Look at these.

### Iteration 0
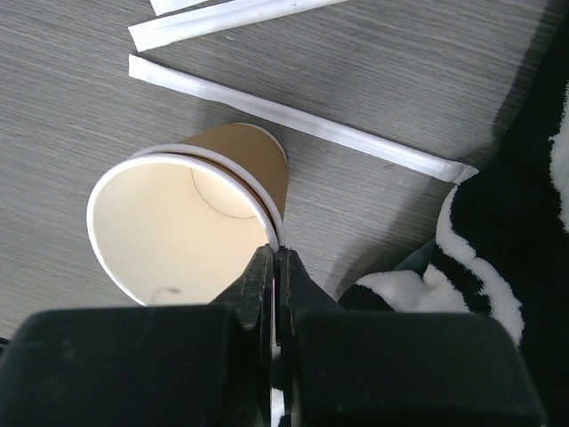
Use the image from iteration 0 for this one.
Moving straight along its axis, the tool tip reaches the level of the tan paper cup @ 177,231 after 3.0 centimeters.

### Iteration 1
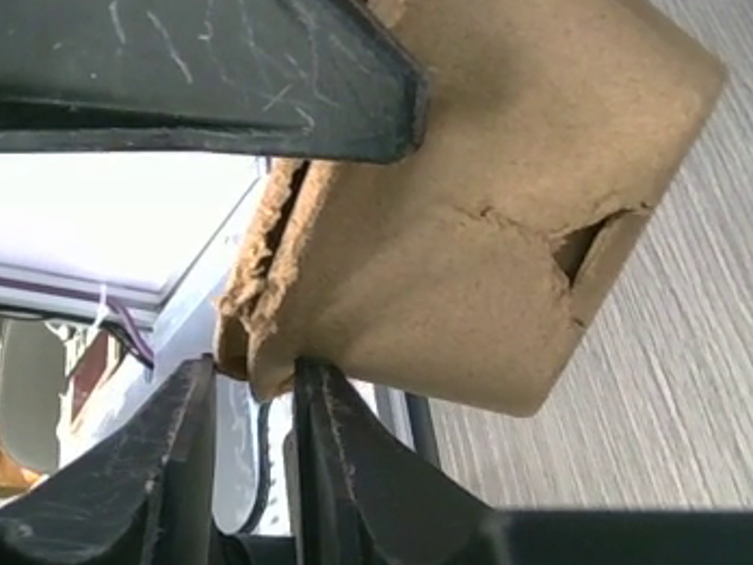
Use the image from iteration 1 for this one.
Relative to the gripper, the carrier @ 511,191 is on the right.
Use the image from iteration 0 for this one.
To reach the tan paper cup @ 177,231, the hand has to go left.
